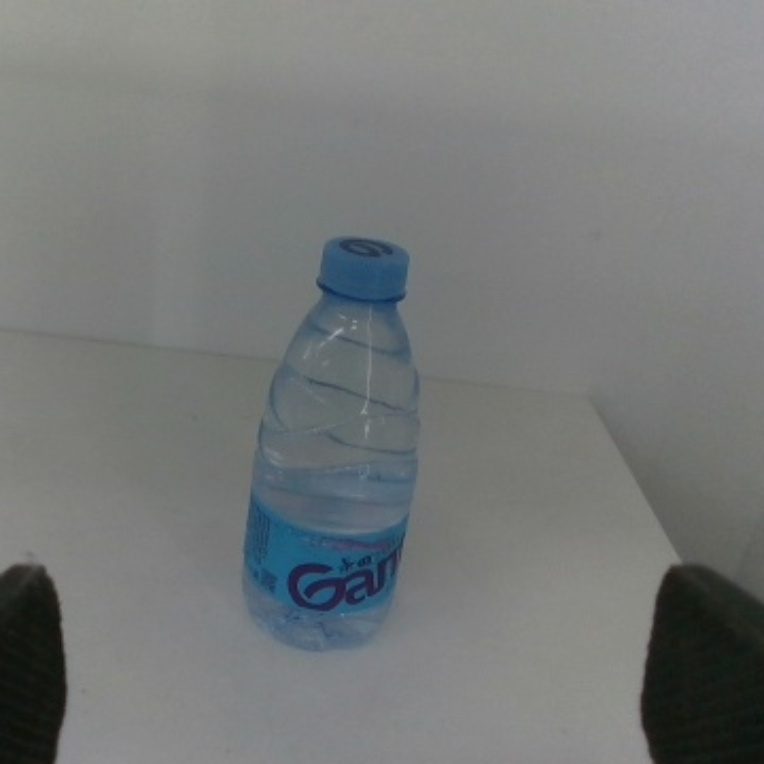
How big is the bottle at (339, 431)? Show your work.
Real size ≈ 16.3 cm
Opposite edges: (309, 649), (367, 241)
Apparent size = √((367 - 309)² + (649 - 241)²) = 412 px
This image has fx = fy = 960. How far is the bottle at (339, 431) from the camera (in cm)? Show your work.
Depth = focal length × real size / apparent size = 960 × 16.3 / 412 = 38.0 cm
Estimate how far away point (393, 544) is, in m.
0.38
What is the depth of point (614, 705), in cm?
38.7
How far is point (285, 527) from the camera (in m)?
0.36
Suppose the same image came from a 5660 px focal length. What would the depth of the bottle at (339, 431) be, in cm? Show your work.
Depth = focal length × real size / apparent size = 5660 × 16.3 / 412 = 223.9 cm
